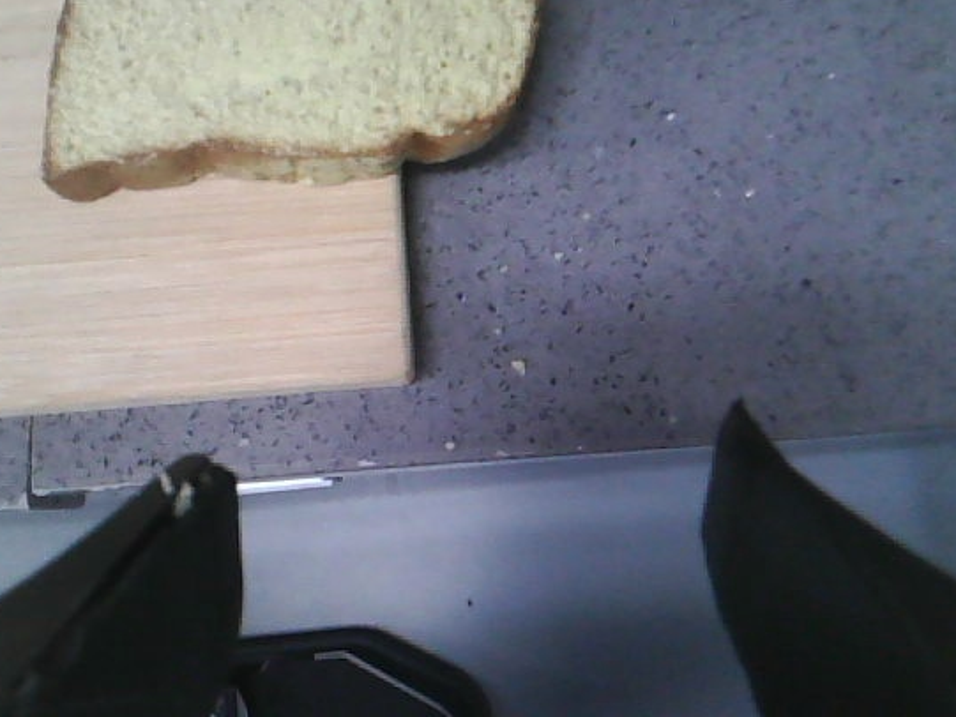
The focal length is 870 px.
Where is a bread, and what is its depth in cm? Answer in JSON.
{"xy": [326, 27], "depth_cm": 25.2}
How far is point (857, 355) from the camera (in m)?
0.256
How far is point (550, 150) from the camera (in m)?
0.275
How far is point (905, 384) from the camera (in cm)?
25.3
